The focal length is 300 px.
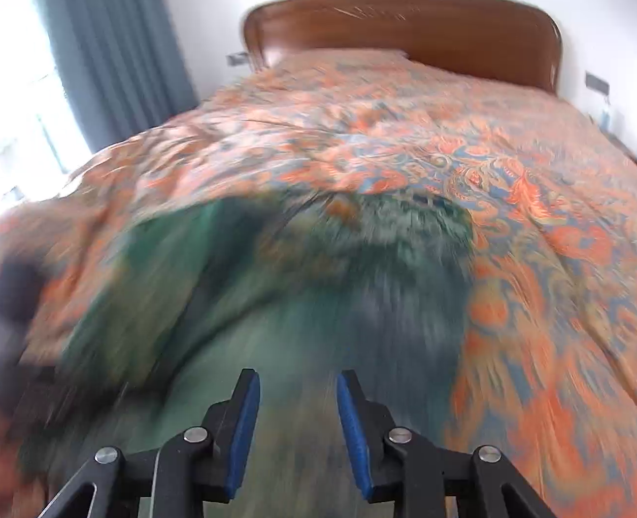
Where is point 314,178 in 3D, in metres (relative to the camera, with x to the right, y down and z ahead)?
(-0.005, -0.103, 0.379)

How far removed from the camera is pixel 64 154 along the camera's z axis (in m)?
1.43

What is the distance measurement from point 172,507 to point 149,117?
219.8cm

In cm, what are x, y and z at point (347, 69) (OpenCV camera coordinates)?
(13.4, -80.3, 110.2)

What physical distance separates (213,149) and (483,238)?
0.54m

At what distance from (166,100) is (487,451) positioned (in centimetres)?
235.8

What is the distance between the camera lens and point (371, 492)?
2.18 inches

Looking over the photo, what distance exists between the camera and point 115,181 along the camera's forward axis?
529mm

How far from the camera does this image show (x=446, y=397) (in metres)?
0.18

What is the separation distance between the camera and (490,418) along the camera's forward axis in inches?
6.45

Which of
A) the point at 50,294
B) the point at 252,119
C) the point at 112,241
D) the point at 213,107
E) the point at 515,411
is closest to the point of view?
the point at 515,411

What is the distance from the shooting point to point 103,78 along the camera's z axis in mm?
1241

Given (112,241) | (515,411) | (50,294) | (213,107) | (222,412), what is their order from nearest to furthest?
(222,412) < (515,411) < (50,294) < (112,241) < (213,107)

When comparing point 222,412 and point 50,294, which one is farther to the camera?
point 50,294

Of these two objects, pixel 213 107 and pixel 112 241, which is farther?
pixel 213 107

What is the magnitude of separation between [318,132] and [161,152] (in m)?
0.39

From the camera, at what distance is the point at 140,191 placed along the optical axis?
1.593 ft

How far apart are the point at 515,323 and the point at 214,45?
2.29 metres

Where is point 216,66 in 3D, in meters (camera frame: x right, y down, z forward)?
(-0.685, -1.405, 1.774)

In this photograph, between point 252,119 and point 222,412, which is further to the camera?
point 252,119

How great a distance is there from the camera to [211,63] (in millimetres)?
1760

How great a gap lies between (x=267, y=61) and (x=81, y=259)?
67.01 inches

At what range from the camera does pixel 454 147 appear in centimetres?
48.6
